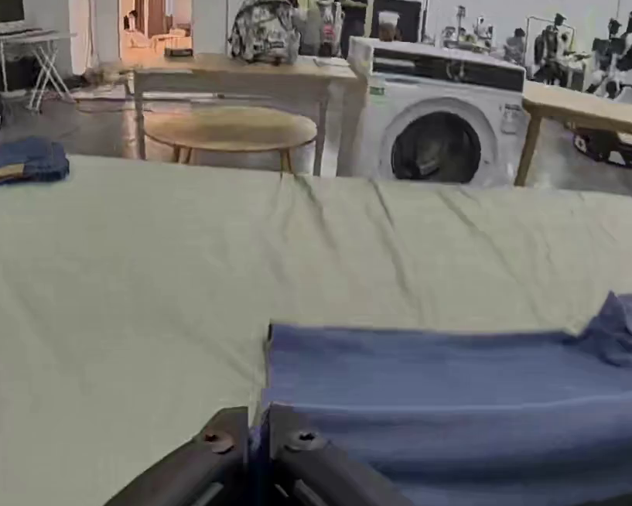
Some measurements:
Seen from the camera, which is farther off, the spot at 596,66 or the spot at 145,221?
The spot at 596,66
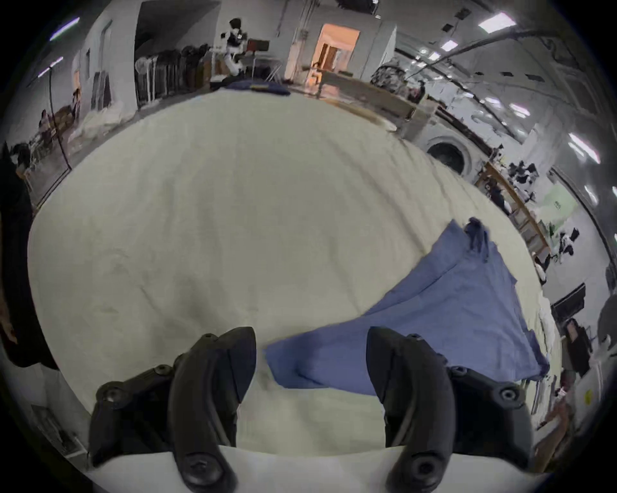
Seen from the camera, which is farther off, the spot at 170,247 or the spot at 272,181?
The spot at 272,181
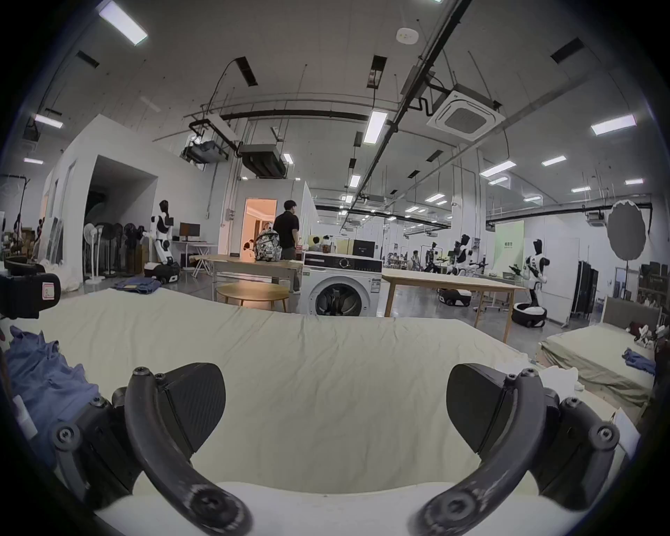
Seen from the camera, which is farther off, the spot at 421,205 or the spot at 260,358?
The spot at 421,205
